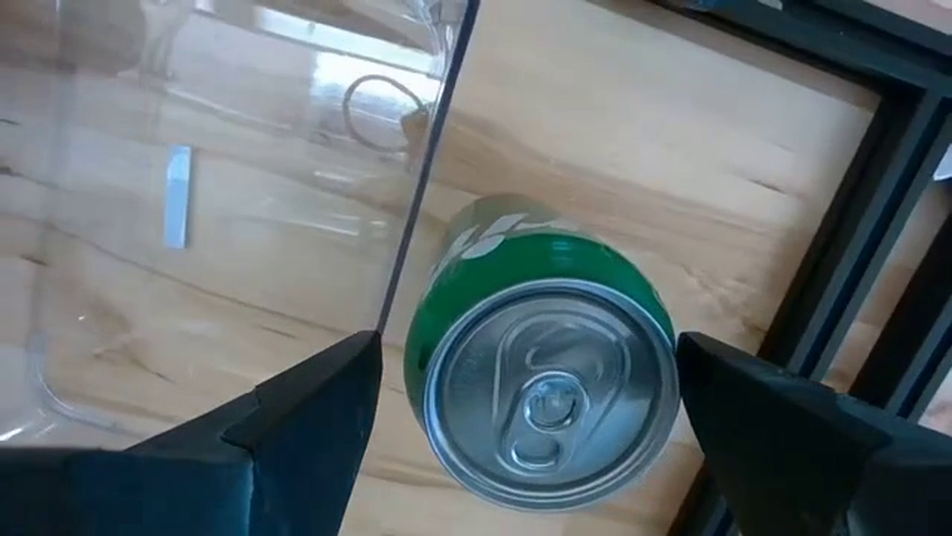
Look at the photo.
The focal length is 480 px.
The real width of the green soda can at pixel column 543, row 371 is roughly 6 cm.
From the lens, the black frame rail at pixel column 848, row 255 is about 21 cm away.
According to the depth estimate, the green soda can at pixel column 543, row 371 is 10 cm from the camera.
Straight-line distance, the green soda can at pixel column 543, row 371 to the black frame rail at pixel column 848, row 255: 18 cm.
